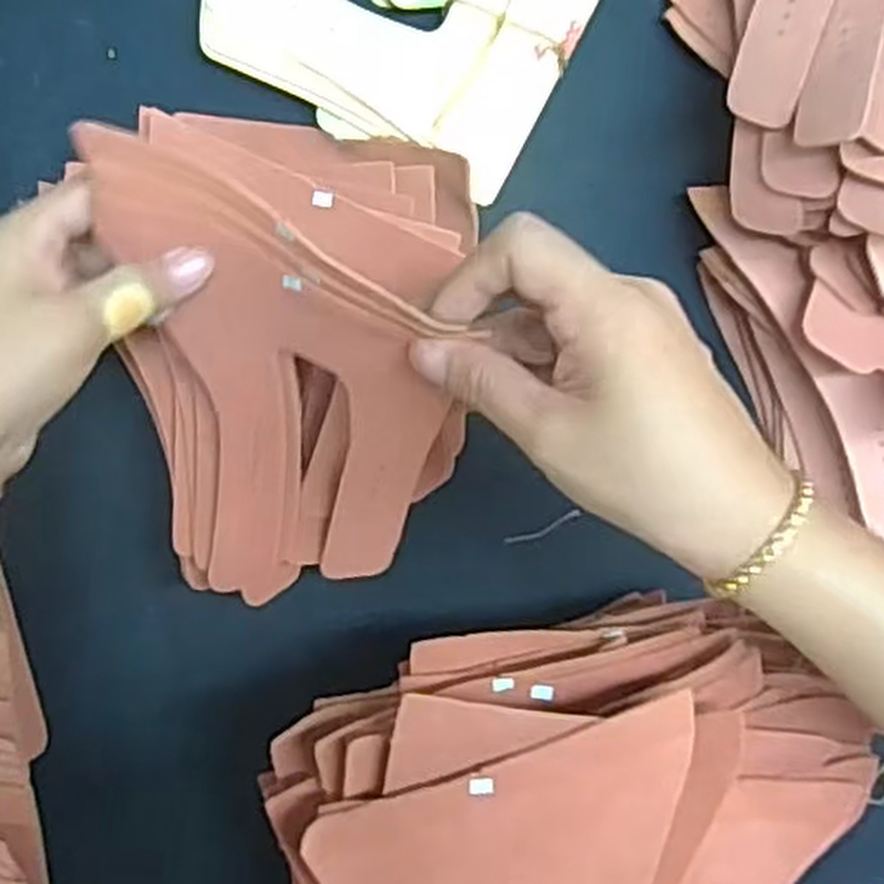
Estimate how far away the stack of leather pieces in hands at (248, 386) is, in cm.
39.9
